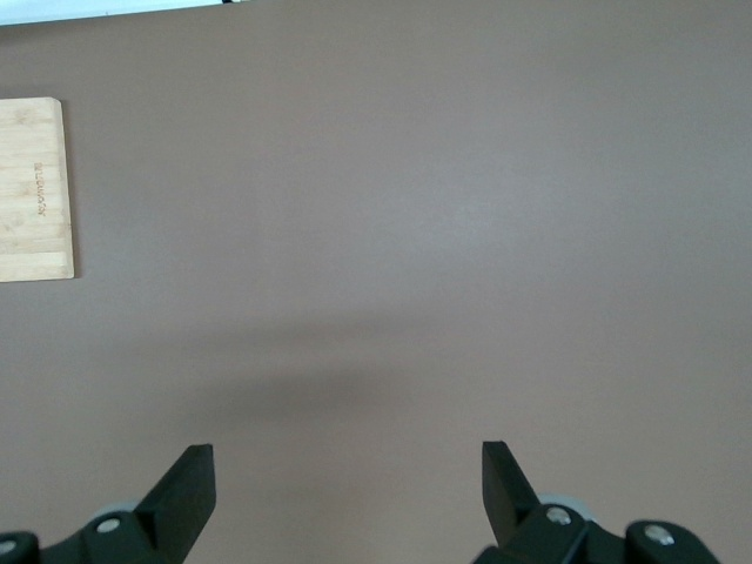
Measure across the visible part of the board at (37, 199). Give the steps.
True size ~ 24.0 cm
Endpoints: (37, 98), (37, 280)
Size in pixels = 280 - 98 = 182 px
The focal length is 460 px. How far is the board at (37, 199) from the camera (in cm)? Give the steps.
Distance = focal length * true size / size in pixels = 460 * 24.0 / 182 = 60.7 cm
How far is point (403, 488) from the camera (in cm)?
61.4
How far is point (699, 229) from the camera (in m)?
0.583
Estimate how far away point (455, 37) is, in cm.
58.3
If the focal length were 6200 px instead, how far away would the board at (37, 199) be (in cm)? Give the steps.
Distance = focal length * true size / size in pixels = 6200 * 24.0 / 182 = 817.6 cm
